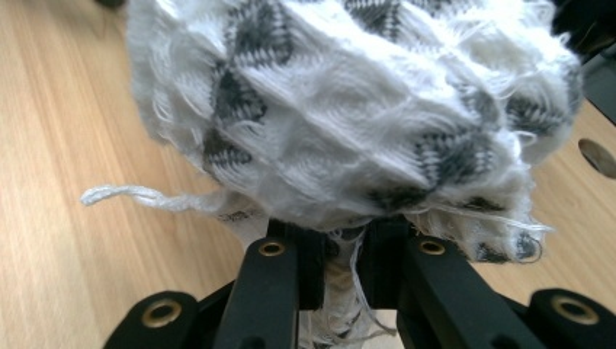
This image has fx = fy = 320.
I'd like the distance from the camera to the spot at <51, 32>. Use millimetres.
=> 194 mm
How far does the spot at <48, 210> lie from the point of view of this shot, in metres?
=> 0.145 m
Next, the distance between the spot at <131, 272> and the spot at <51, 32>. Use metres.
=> 0.162 m
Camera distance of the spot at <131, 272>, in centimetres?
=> 14.3 cm
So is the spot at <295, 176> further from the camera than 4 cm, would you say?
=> yes
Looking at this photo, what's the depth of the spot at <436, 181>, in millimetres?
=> 63 mm
